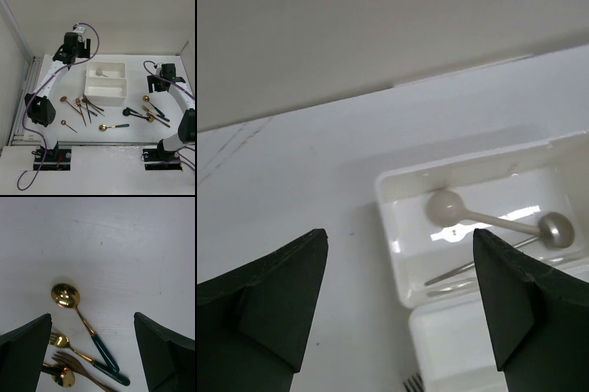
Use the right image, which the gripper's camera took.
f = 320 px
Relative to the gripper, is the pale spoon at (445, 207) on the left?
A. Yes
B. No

B

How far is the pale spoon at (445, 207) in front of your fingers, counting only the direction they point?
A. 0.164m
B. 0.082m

A

